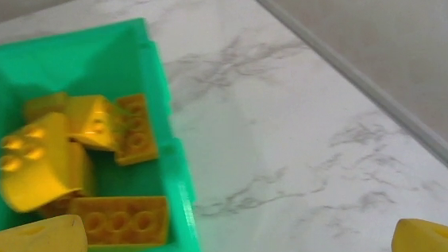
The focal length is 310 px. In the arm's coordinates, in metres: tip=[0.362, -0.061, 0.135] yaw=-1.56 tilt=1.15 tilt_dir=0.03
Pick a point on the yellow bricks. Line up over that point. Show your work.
Yellow bricks: pixel (40, 167)
Going straight down, the gripper lands: below the picture
Gap right in the picture ≈ -0.122 m
Gap up in the picture ≈ 0.062 m
Picture right, in the arm's axes = (cos(yaw), sin(yaw)) = (cos(-1.56), sin(-1.56)) = (0.011, -1.000)
Picture up, in the arm's axes = (-sin(yaw), cos(yaw)) = (1.000, 0.011)
Move = gap right × picture right + gap up × picture up = -0.122 × (0.011, -1.000) + 0.062 × (1.000, 0.011) = (0.061, 0.123) m
Goal = tip + move = (0.362, -0.061) + (0.061, 0.123) = (0.423, 0.062) m
Length of the move = √(0.061² + 0.123²) = 0.137 m
Lined up before the move (within 0.02 m)? 0.137 ≥ 0.02, so no
